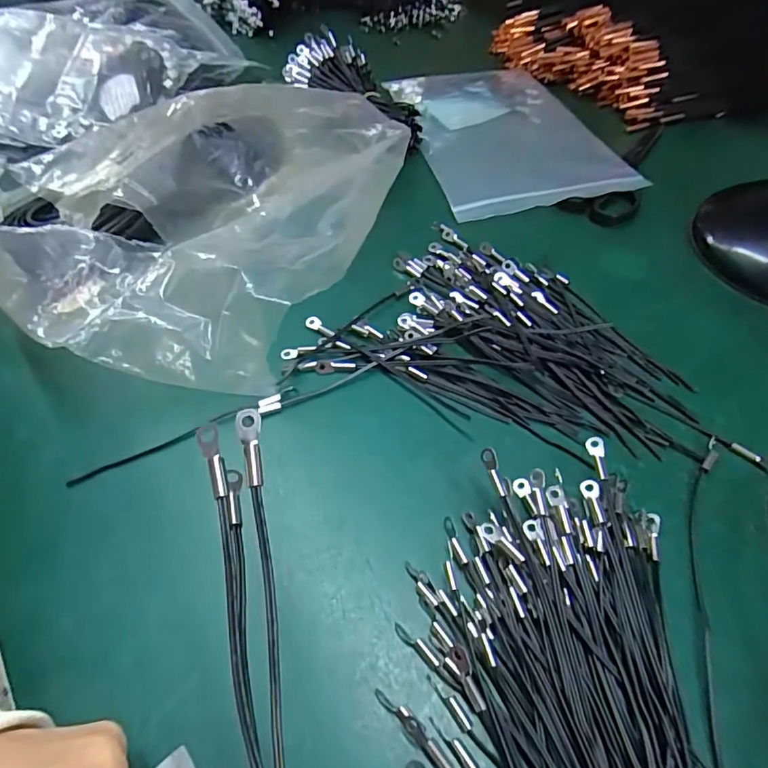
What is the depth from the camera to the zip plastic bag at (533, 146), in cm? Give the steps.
Edge pixels: (386, 83), (648, 185)
Actual size across the view ≈ 25.0 cm
Size in the image = sqrt((648 - 386)^2 + (185 - 83)^2) = 281 px
Focal length ≈ 510 px
Depth = focal length * actual size / size in the image = 510 * 25.0 / 281 = 45.4 cm
